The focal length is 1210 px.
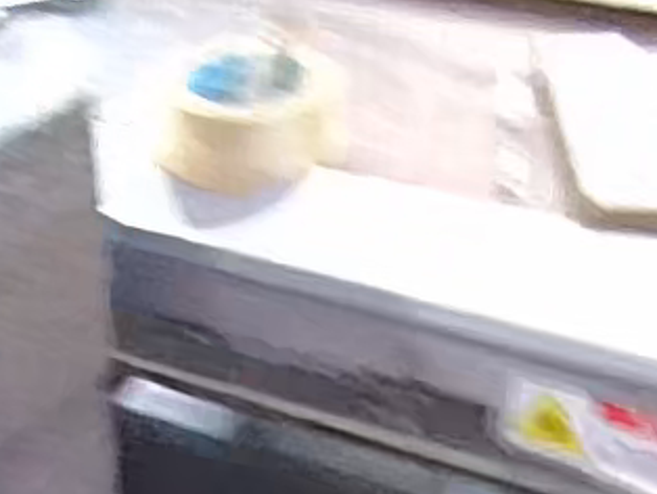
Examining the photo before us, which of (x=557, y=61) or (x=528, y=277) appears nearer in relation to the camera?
(x=528, y=277)

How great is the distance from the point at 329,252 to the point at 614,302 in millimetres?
145

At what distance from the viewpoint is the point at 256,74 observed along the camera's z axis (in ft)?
2.399

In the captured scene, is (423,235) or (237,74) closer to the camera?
(423,235)

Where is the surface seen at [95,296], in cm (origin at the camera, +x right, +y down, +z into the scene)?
(-10.7, 2.2, 55.2)

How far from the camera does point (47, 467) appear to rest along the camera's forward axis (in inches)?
22.35

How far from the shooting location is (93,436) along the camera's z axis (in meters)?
0.601

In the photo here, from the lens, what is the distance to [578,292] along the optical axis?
23.44 inches

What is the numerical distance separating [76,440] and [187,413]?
8.5 centimetres

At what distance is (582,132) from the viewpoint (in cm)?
72.9

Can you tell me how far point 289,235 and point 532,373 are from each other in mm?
154

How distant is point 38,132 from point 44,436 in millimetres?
148

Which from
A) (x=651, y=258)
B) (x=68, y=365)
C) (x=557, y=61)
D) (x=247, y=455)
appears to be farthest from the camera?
(x=557, y=61)

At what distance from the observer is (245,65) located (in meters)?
0.736

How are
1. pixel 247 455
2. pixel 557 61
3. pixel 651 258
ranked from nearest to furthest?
1. pixel 651 258
2. pixel 247 455
3. pixel 557 61

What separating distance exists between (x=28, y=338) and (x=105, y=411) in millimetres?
105

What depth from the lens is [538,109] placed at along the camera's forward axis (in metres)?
0.750

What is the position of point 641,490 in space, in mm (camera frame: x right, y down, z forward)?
(143, 111, 557)

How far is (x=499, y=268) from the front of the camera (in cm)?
61.3

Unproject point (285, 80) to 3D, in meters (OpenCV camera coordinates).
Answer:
(-0.026, -0.101, 0.730)

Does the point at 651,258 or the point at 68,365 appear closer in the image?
the point at 68,365

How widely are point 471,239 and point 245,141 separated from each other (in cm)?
14.4

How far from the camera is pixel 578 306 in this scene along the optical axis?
0.588 meters
